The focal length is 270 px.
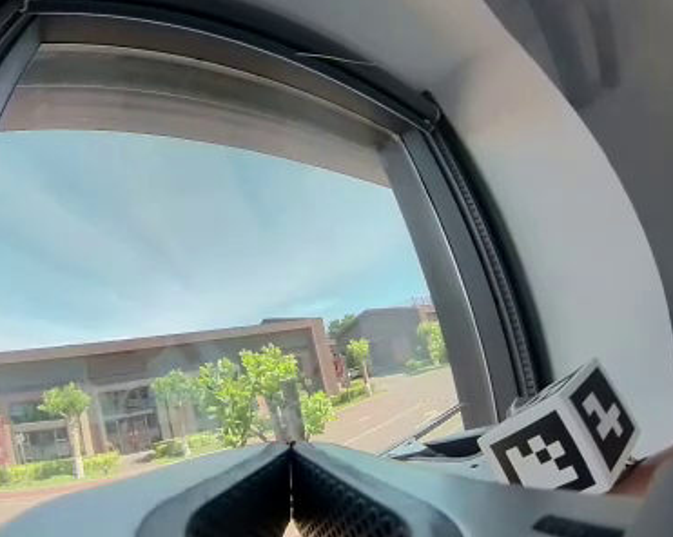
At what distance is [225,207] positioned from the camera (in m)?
0.421

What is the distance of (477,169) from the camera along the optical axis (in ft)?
2.026

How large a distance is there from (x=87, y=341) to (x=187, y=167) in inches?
11.98

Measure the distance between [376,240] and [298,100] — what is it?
331 mm

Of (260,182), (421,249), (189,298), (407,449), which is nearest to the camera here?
(407,449)

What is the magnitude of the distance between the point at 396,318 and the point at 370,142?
435mm

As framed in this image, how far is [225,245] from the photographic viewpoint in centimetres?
40.4

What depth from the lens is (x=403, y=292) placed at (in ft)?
2.001

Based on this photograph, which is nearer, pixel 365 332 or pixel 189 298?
pixel 189 298

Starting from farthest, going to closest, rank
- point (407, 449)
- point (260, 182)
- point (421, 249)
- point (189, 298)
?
point (421, 249)
point (260, 182)
point (189, 298)
point (407, 449)

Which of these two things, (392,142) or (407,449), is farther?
(392,142)

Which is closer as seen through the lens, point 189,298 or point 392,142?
point 189,298

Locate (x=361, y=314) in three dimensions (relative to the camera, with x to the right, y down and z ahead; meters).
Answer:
(0.050, 0.088, 0.525)

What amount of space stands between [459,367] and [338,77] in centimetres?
63.4

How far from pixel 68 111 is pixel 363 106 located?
0.544m

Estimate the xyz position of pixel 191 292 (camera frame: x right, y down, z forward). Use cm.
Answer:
(-20.5, 3.1, 35.3)

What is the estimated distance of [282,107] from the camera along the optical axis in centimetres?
51.5

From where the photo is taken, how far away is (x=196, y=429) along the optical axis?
0.301 metres

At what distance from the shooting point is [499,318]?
52.9 cm

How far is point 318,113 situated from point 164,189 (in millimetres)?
365

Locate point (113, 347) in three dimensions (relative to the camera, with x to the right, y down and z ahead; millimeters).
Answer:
(-284, 95, 269)

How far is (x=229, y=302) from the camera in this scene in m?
0.384

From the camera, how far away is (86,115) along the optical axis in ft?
0.962
